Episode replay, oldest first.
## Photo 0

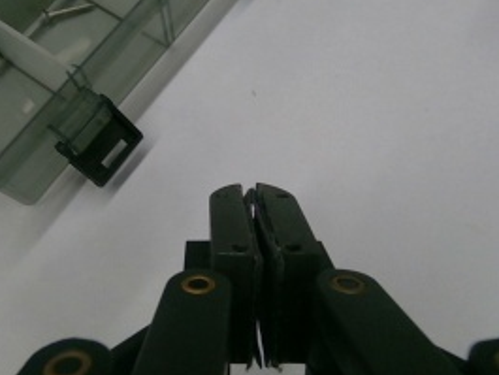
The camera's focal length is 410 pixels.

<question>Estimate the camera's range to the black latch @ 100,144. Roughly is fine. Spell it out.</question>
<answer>One hundred fifty-one millimetres</answer>
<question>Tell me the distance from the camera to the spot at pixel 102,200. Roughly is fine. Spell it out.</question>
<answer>One hundred sixty-two millimetres</answer>
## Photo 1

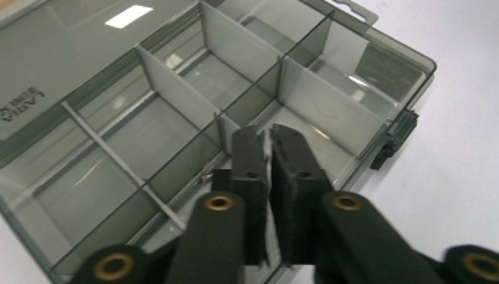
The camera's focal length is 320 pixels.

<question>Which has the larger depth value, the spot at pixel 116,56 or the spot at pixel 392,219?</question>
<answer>The spot at pixel 116,56</answer>
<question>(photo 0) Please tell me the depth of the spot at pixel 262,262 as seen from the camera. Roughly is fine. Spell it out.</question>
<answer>Eighty-two millimetres</answer>
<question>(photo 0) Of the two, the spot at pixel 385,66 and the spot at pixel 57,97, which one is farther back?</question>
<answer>The spot at pixel 385,66</answer>
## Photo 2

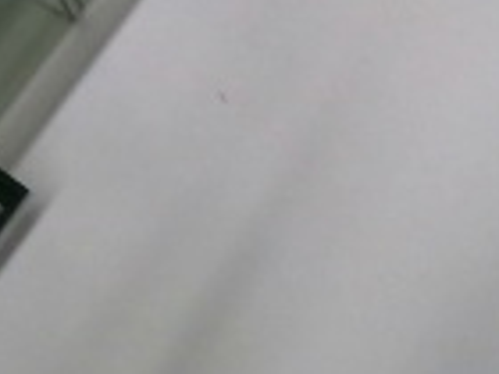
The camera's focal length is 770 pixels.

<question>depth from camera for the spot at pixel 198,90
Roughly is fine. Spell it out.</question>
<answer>One hundred ninety-seven millimetres</answer>
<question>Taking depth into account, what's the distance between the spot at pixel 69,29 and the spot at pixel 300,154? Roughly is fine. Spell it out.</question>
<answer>Seventy millimetres</answer>
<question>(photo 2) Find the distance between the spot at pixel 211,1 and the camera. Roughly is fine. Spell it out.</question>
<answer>Two hundred three millimetres</answer>
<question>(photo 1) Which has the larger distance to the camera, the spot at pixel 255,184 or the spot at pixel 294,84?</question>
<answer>The spot at pixel 294,84</answer>
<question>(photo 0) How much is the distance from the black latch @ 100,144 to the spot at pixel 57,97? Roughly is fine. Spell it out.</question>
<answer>Twenty-six millimetres</answer>
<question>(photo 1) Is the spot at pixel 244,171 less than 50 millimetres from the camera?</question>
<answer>No</answer>
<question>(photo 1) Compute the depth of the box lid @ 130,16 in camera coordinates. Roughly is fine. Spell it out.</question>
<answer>Two hundred twenty-six millimetres</answer>
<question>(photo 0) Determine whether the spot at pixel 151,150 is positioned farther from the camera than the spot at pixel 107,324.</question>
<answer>Yes</answer>
